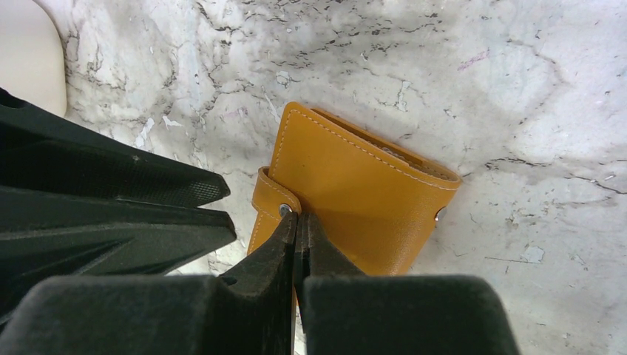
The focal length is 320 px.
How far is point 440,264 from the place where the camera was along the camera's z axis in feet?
0.475

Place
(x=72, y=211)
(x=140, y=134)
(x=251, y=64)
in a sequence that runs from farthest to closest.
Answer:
(x=140, y=134) > (x=251, y=64) > (x=72, y=211)

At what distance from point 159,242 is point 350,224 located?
0.077 metres

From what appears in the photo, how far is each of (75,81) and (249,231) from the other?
0.193m

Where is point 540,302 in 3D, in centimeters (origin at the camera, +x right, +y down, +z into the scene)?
(9.1, 5.0, 12.8)

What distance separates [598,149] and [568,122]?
0.013 meters

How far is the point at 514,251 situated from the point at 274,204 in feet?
0.347

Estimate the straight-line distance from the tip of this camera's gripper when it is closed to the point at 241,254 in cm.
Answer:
9.0

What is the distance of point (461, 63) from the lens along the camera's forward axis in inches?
4.47

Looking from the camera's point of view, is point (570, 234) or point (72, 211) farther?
point (570, 234)

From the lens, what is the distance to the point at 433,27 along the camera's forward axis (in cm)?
11.4

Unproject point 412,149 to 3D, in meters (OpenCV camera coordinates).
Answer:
(0.040, -0.012, 0.133)

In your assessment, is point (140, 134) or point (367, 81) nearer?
point (367, 81)

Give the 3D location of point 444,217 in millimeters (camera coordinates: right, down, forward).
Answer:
(55, 16, 136)

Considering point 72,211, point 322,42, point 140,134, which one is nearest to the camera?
point 72,211

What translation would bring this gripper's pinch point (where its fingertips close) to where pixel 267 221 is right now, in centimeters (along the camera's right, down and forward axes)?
(-1.8, 0.3, 1.6)

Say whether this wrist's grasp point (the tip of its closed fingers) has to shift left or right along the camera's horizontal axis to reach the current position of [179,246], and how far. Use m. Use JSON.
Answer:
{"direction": "left", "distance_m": 0.044}

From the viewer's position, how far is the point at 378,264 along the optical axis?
0.468ft

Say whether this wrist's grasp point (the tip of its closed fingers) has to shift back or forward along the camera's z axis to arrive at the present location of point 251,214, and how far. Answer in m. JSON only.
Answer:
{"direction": "forward", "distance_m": 0.050}

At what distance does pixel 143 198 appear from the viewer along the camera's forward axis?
0.428ft

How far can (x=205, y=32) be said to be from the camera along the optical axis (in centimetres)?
16.9

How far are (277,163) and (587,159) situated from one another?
0.118m

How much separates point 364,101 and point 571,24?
2.80 inches

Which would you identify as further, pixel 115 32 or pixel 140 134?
pixel 140 134

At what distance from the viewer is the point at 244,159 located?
0.186 m

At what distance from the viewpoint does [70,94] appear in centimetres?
26.5

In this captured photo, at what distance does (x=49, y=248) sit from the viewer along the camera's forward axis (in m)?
0.099
